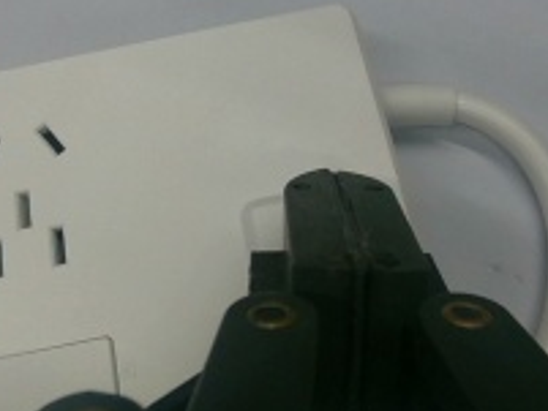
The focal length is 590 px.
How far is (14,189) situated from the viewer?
12.4 centimetres

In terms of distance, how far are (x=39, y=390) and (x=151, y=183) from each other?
1.76 inches

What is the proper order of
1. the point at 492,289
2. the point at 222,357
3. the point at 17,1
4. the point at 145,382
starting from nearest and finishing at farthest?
the point at 222,357 < the point at 145,382 < the point at 492,289 < the point at 17,1

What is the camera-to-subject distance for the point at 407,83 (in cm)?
15.4

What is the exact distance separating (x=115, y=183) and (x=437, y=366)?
80 mm

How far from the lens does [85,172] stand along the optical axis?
124 millimetres

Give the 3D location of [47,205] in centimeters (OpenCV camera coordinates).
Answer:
(-4.7, 0.0, 12.3)

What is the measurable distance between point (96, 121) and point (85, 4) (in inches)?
2.23

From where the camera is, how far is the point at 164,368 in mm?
113

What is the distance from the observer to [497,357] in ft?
0.213

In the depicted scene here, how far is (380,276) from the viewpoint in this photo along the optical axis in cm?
7.5

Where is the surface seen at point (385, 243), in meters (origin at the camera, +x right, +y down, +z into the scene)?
(0.015, 0.005, 0.080)

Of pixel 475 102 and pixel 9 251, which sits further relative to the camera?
pixel 475 102

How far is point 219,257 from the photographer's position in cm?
11.8

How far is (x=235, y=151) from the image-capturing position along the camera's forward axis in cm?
12.4

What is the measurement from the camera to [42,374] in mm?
113

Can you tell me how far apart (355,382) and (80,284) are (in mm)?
63

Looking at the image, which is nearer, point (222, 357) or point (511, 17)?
point (222, 357)

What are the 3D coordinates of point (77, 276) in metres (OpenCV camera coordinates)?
(-0.039, 0.014, 0.118)

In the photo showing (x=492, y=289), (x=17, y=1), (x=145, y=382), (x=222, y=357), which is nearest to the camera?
(x=222, y=357)

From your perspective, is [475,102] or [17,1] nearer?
[475,102]

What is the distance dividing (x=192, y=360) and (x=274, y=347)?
4.9cm

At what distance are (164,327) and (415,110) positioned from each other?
7.7 centimetres
